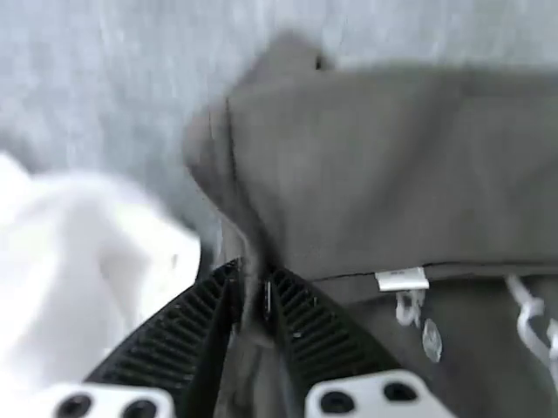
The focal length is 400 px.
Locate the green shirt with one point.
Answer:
(392, 174)

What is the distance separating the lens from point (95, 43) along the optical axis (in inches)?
6.22

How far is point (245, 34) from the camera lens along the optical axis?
15.9 centimetres

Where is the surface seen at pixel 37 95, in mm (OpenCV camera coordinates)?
(-92, -44, 159)

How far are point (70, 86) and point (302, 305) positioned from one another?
4.97 inches

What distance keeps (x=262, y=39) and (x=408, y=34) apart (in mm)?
58

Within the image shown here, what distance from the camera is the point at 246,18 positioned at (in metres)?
0.158

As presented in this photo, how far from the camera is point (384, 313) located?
148 millimetres

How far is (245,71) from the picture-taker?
0.516 ft

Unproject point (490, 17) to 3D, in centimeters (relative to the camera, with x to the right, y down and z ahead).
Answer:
(8.9, -7.5, 15.9)

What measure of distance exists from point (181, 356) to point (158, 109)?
10.5cm

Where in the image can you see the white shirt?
(79, 262)

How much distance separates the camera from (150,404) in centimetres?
7.1

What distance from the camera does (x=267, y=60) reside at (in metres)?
0.155

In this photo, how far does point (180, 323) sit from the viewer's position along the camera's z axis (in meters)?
0.097

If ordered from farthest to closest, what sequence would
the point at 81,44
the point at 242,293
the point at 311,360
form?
the point at 81,44
the point at 242,293
the point at 311,360

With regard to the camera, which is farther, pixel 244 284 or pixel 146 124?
pixel 146 124

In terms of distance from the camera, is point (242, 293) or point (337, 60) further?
point (337, 60)

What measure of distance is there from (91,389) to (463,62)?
0.165 m
